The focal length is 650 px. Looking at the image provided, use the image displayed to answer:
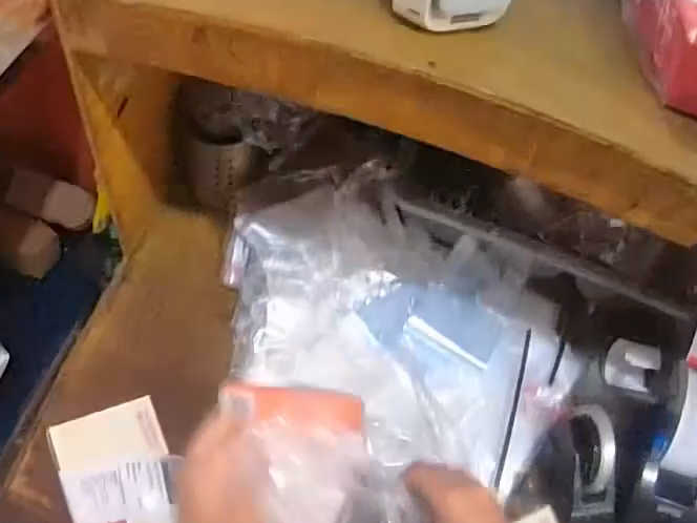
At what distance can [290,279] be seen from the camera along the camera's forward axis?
71.8cm

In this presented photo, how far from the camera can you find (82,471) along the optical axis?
53.9 centimetres

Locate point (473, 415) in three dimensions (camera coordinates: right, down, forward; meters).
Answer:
(0.139, 0.163, 0.674)

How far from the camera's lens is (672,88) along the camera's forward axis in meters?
0.427

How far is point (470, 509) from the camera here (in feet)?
1.349

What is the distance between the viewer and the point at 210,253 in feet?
2.613

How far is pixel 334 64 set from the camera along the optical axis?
425mm

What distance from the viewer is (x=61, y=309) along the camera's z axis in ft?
4.841

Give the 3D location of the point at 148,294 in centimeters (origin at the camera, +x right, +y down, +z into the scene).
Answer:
(-23.7, 3.9, 73.7)

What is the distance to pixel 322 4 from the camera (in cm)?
44.1

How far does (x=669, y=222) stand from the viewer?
1.440ft
